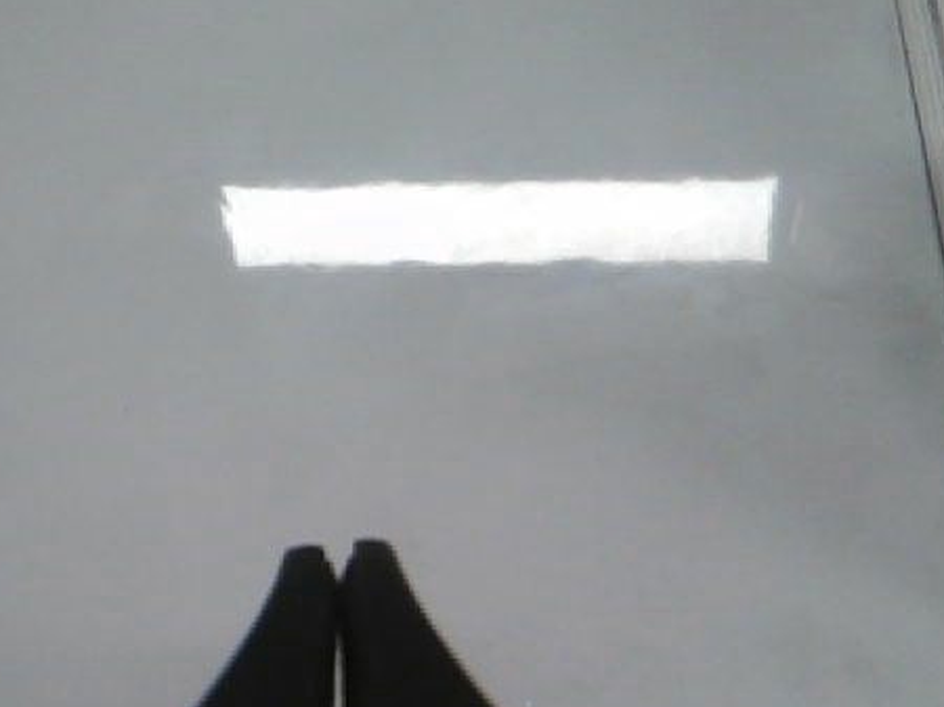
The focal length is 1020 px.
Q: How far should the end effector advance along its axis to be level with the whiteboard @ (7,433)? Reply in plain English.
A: The remaining forward travel before the fingers are even with the whiteboard is 18.2 cm.
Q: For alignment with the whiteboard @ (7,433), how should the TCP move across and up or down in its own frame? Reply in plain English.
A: The sideways and vertical offset from the gripper's axis to the whiteboard @ (7,433) is 9.9 cm to the left and 6.4 cm down.
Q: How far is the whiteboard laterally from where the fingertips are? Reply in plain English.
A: Centering the tool tip on the whiteboard calls for a sideways translation of 9.9 cm to the left.
